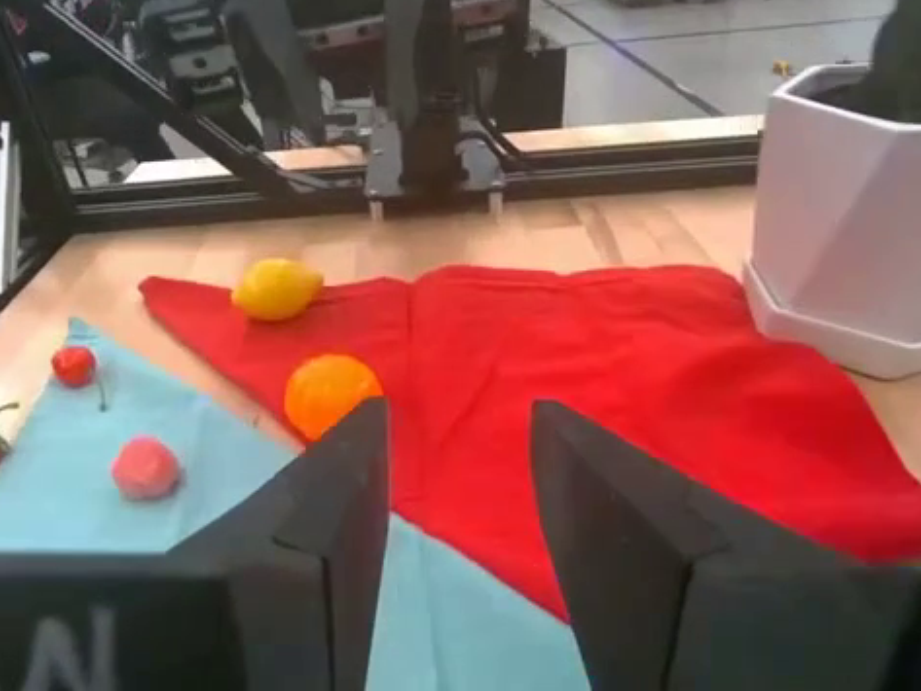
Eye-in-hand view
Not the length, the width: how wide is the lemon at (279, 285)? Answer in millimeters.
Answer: 44 millimeters
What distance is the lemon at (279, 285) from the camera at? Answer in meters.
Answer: 0.423 meters
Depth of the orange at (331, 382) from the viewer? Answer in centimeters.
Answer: 33.5 centimeters
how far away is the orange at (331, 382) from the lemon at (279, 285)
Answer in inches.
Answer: 4.5 inches
